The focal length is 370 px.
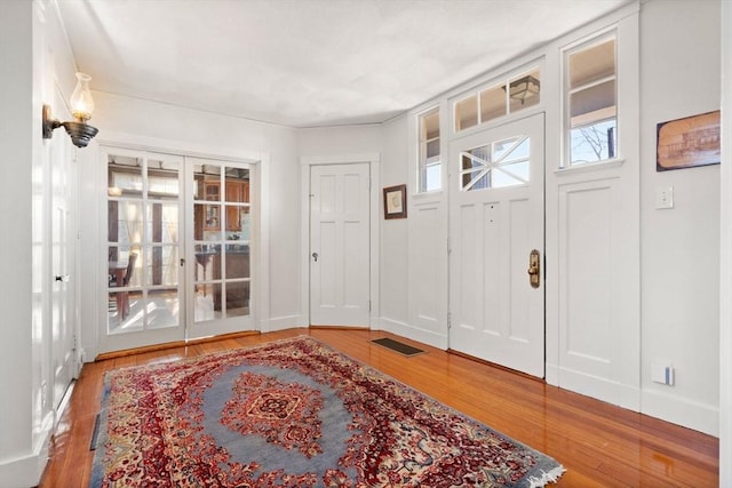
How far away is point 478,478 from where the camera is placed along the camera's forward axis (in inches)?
64.0

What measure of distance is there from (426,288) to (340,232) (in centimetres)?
132

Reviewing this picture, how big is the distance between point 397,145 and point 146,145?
2601mm

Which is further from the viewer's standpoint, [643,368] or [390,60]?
[390,60]

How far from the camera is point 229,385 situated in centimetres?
268

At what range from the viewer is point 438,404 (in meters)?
2.38

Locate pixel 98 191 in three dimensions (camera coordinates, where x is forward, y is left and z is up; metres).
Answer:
(3.41, 2.46, 0.49)

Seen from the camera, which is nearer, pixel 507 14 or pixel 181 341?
pixel 507 14

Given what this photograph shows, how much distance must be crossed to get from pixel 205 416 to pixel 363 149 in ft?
10.9

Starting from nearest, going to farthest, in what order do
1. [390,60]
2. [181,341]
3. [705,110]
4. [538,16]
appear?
[705,110], [538,16], [390,60], [181,341]

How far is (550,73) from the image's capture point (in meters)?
2.74

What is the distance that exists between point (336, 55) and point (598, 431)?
3.02 metres

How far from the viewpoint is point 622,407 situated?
2338 millimetres

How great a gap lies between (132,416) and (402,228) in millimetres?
2958

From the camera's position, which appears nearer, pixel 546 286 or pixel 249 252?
pixel 546 286

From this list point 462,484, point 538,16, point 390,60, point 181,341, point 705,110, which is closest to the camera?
point 462,484

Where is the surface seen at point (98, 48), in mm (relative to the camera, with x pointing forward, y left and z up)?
(2707, 1957, 1433)

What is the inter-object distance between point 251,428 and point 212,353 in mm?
1607

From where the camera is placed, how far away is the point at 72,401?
97.3 inches

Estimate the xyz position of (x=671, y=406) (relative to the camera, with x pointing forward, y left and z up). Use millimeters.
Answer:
(2139, -1771, -940)

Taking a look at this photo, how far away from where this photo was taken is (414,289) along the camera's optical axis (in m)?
4.02

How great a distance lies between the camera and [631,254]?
2.32 metres

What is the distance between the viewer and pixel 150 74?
312 centimetres
